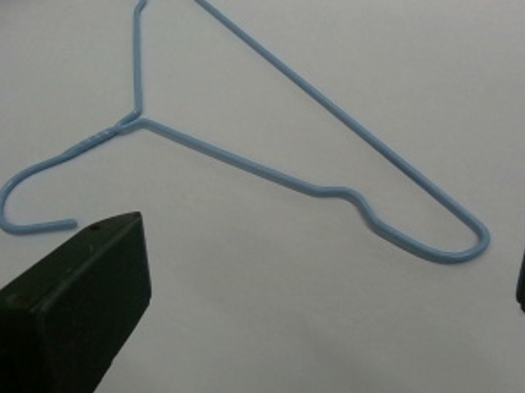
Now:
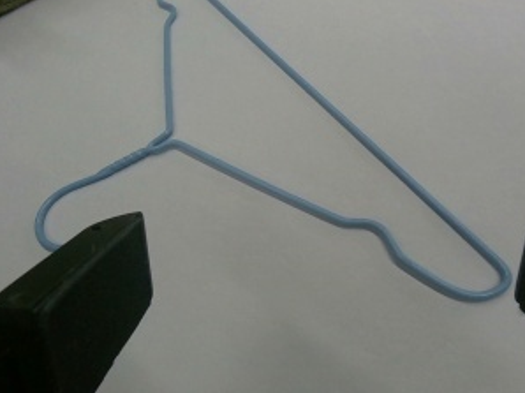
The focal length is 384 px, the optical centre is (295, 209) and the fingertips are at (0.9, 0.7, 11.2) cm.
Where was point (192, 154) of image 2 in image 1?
[163, 132]
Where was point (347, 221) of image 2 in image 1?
[321, 189]
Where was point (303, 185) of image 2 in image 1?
[276, 158]
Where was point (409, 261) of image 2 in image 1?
[386, 227]
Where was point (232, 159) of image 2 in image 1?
[203, 136]
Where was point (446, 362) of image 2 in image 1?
[426, 324]
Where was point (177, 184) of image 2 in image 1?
[146, 161]
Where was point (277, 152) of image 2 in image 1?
[250, 127]
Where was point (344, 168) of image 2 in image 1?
[318, 140]
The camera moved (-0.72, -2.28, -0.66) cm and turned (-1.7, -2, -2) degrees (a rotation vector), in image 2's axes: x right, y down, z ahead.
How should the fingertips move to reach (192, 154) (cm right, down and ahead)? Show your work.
Same point in image 1: (163, 132)
Lens distortion: small
Corrected for the turn = (163, 132) rotated by (1.7, 2, 2) degrees = (180, 117)
Parallax in y = 117 - 154 = -37 px
Pixels from centre = 117 - 209 = -92 px
Depth = (focal length · move down - pixels from centre · move ahead) / parallax = (384 · (-2.28) - (-92) · (-0.66)) / (-37) = (-875.52 - 60.72) / (-37) = -936.24 / (-37) = 25.3 cm
Right of the camera = (x - centre x) · depth / focal length = (192 - 295) · 25.3 / 384 = -6.8 cm
Down from the camera = (y - centre y) · depth / focal length = (154 - 209) · 25.3 / 384 = -3.6 cm
From the fingertips = (right, down, depth) - fingertips = (-6.8, -3.6, 25.3) - (0.9, 0.7, 11.2) = (-7.7, -4.3, 14.1) cm
Is that point where the fingertips would close? no
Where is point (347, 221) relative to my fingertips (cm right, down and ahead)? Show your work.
Same point in image 1: (321, 189)
Lens distortion: small
Corrected for the turn = (321, 189) rotated by (1.7, 2, 2) degrees = (335, 179)
Parallax in y = 179 - 221 = -42 px
Pixels from centre = 179 - 209 = -30 px
Depth = (focal length · move down - pixels from centre · move ahead) / parallax = (384 · (-2.28) - (-30) · (-0.66)) / (-42) = (-875.52 - 19.8) / (-42) = -895.32 / (-42) = 21.3 cm
Right of the camera = (x - centre x) · depth / focal length = (347 - 295) · 21.3 / 384 = 2.9 cm
Down from the camera = (y - centre y) · depth / focal length = (221 - 209) · 21.3 / 384 = 0.7 cm
From the fingertips = (right, down, depth) - fingertips = (2.9, 0.7, 21.3) - (0.9, 0.7, 11.2) = (2.0, 0.0, 10.1) cm
Is that point where the fingertips would close? no
